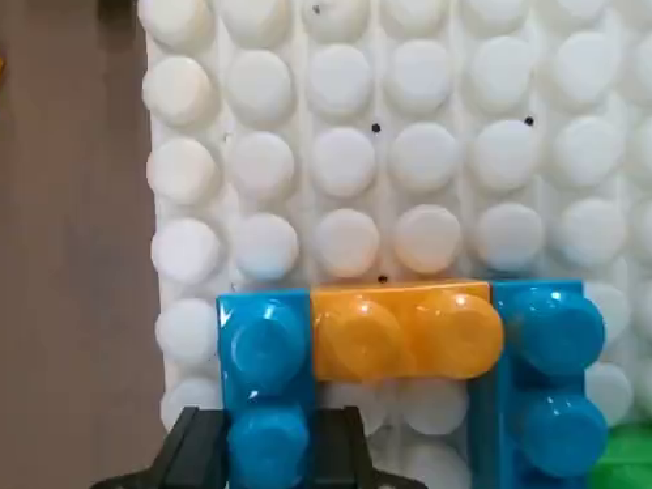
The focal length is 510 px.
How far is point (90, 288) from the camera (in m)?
0.24
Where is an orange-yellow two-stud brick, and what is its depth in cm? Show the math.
Location: (407, 332)
Edge pixels: (406, 286), (409, 376)
Span in pixels = sqrt((409 - 406)^2 + (376 - 286)^2) = 90 px
True span ≈ 3.0 cm
Depth = focal length * true span / span in pixels = 510 * 3.0 / 90 = 17.0 cm
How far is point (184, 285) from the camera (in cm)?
20.1
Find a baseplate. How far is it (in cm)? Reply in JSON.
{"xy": [430, 124], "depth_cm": 19.2}
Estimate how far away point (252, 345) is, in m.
0.13
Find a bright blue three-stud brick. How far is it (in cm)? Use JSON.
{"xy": [267, 436], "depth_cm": 12.9}
